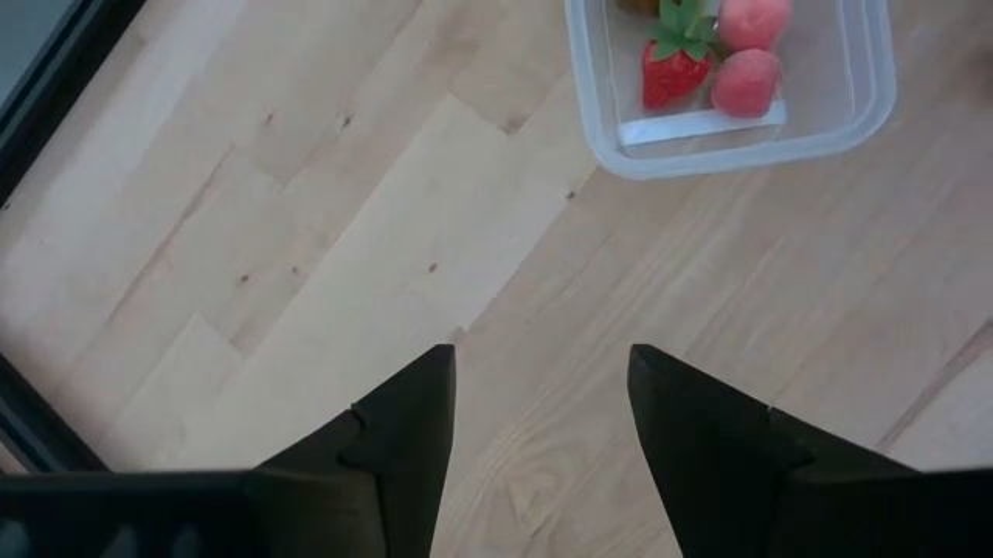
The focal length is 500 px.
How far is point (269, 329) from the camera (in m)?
0.293
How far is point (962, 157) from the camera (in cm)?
23.5
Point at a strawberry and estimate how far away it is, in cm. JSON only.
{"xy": [677, 56], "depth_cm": 23.1}
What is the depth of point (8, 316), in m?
0.327
